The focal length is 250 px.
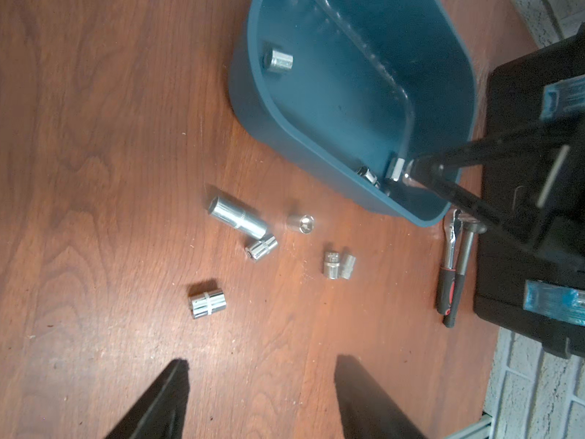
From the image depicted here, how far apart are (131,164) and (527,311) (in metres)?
0.56

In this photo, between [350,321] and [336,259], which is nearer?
[336,259]

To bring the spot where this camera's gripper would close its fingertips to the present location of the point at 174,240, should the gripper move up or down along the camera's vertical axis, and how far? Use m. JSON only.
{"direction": "up", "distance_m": 0.036}

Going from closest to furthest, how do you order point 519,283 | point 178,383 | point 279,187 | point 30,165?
point 178,383
point 30,165
point 279,187
point 519,283

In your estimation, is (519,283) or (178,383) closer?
(178,383)

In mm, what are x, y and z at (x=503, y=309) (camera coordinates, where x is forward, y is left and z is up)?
(446, -345, -140)

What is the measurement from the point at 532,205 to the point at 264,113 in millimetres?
150

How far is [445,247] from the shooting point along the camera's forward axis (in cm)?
40.1

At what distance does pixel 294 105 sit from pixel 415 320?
33.0 centimetres

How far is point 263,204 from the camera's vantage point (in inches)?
8.70

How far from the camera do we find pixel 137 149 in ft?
0.53

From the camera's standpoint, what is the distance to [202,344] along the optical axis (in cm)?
19.9

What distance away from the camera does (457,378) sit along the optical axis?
0.48 meters

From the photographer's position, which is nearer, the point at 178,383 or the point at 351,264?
the point at 178,383

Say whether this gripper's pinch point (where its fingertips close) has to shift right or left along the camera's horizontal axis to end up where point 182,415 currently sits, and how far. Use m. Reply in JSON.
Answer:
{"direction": "left", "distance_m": 0.028}

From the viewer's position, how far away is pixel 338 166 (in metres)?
0.18

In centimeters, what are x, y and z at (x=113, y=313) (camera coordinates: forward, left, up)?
(16.0, 12.7, -6.2)

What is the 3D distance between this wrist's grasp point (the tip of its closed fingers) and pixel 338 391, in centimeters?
2.9

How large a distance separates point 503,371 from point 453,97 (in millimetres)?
615

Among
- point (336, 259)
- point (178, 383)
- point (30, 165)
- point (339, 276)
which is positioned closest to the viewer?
point (178, 383)

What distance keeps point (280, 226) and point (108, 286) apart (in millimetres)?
144

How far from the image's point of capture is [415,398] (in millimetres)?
400

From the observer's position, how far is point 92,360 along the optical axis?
0.15 meters

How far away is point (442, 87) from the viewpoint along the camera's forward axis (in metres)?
0.28

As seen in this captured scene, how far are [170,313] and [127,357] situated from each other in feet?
0.13

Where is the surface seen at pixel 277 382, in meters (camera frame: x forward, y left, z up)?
(0.246, 0.016, -0.155)

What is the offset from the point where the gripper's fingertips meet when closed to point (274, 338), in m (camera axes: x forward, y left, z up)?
(0.145, 0.009, -0.058)
